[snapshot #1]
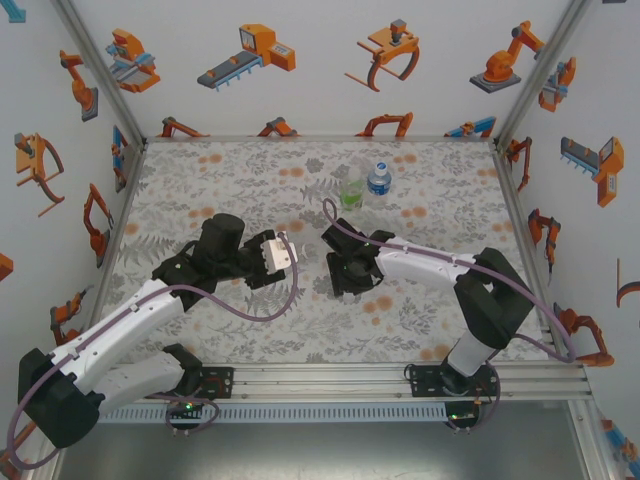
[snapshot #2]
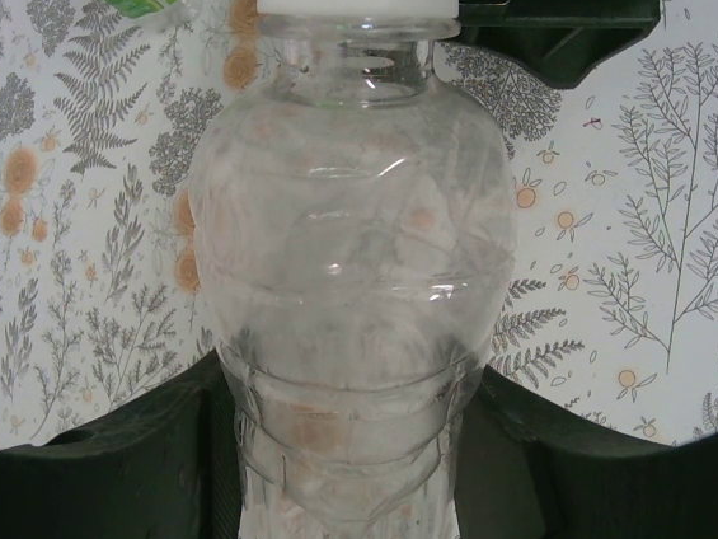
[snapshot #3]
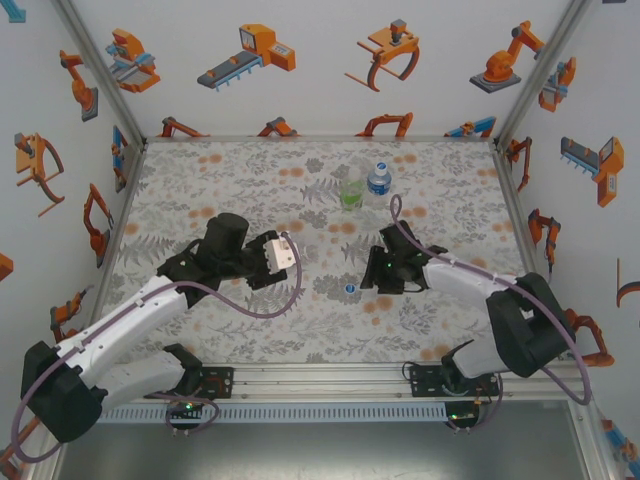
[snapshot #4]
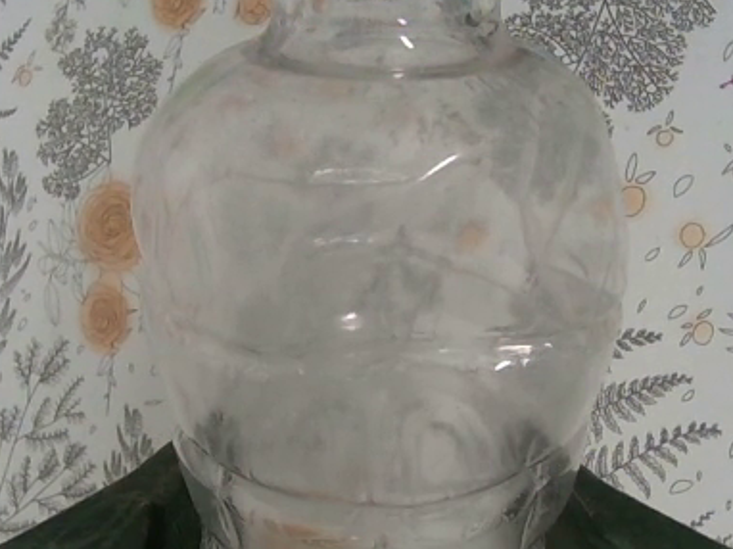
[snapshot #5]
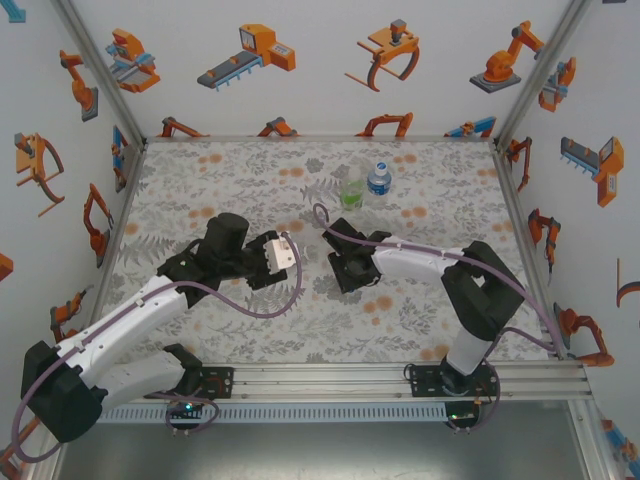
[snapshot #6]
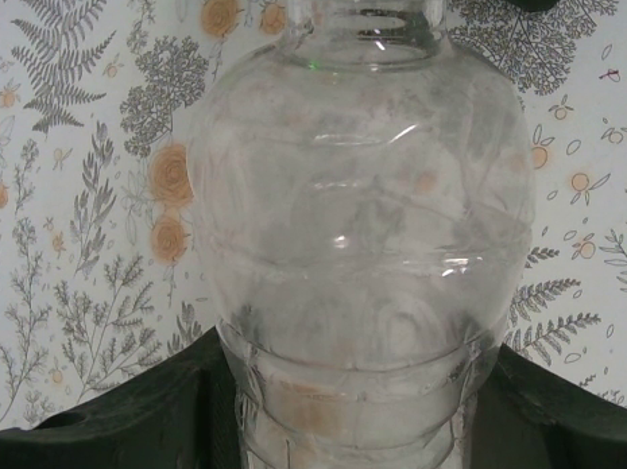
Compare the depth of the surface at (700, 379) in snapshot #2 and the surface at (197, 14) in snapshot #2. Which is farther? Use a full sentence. For the surface at (700, 379) in snapshot #2 versus the surface at (197, 14) in snapshot #2, the deeper object is the surface at (197, 14) in snapshot #2.
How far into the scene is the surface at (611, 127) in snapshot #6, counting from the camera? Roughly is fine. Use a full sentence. In camera coordinates, the surface at (611, 127) in snapshot #6 has a depth of 0.25 m.
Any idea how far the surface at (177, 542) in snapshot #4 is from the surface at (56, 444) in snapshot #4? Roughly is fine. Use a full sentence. Between the surface at (177, 542) in snapshot #4 and the surface at (56, 444) in snapshot #4, the distance is 0.28 m.
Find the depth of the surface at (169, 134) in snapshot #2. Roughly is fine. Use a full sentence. The distance from the camera to the surface at (169, 134) in snapshot #2 is 0.37 m.
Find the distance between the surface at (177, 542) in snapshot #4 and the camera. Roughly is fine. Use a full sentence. Looking through the camera, the surface at (177, 542) in snapshot #4 is about 0.10 m away.
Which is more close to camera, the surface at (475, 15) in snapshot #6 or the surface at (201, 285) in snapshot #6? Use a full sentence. Comparing the surface at (475, 15) in snapshot #6 with the surface at (201, 285) in snapshot #6, the nearer to the camera is the surface at (475, 15) in snapshot #6.
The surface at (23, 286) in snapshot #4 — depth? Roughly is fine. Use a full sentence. From the lens, the surface at (23, 286) in snapshot #4 is about 0.36 m away.
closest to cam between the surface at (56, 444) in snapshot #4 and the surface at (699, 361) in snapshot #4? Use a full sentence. The surface at (56, 444) in snapshot #4 and the surface at (699, 361) in snapshot #4 differ in depth, and the closer of them is the surface at (699, 361) in snapshot #4.
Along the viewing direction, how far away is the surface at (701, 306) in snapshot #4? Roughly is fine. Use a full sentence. Along the camera's viewing axis, the surface at (701, 306) in snapshot #4 is 0.26 m out.
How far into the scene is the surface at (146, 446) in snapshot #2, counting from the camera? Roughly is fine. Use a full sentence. The z-distance from the camera to the surface at (146, 446) in snapshot #2 is 0.07 m.
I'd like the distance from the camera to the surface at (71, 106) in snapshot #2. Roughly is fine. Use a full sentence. The range from the camera to the surface at (71, 106) in snapshot #2 is 0.40 m.
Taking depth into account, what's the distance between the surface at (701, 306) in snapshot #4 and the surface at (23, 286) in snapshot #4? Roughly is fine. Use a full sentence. Between the surface at (701, 306) in snapshot #4 and the surface at (23, 286) in snapshot #4, the distance is 0.30 m.
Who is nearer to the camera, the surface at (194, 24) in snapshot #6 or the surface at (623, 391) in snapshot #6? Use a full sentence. Of the surface at (194, 24) in snapshot #6 and the surface at (623, 391) in snapshot #6, the one in front from the camera's view is the surface at (623, 391) in snapshot #6.
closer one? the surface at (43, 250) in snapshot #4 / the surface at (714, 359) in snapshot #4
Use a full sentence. The nearer to the camera, of the surface at (43, 250) in snapshot #4 and the surface at (714, 359) in snapshot #4, is the surface at (714, 359) in snapshot #4.
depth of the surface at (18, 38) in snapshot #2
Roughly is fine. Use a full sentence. The distance from the camera to the surface at (18, 38) in snapshot #2 is 0.43 m.
